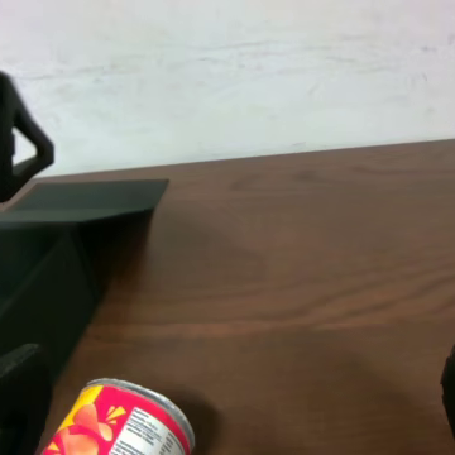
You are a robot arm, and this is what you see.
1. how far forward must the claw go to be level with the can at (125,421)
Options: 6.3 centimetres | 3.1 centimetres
6.3 centimetres
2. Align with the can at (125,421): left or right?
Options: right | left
left
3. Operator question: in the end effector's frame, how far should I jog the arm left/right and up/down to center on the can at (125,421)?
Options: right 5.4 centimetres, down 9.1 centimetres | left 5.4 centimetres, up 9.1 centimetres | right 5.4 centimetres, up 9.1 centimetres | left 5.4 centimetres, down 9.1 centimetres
left 5.4 centimetres, down 9.1 centimetres
